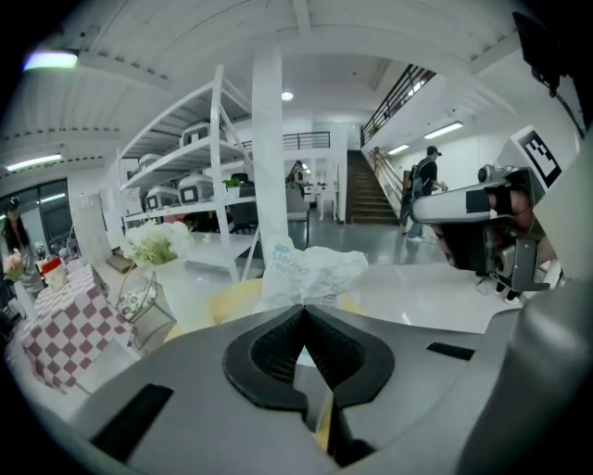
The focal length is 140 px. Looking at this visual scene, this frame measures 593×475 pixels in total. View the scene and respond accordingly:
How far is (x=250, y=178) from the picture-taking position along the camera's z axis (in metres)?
2.34

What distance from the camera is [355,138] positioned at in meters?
5.88

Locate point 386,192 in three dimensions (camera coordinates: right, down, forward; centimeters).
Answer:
(261.2, -134.4, 377.5)

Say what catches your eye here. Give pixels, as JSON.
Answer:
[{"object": "packet", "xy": [312, 270]}]

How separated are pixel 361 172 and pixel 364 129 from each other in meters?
2.85

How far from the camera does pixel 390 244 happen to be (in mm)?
1985

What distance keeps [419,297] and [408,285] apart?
0.17m

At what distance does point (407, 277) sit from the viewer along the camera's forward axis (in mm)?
1192

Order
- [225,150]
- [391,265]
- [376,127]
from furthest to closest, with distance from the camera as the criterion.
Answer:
[376,127], [391,265], [225,150]

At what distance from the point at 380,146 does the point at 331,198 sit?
118.08 inches

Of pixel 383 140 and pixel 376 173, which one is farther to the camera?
pixel 376 173

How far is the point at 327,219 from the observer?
143.46 inches

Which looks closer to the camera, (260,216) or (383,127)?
(260,216)

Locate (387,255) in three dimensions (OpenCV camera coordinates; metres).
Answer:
(1.138, 0.248, 1.659)

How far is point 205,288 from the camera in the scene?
1.25 metres

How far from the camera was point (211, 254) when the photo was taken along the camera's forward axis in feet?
3.55

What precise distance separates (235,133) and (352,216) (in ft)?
9.88

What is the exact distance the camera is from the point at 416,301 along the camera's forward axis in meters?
0.90
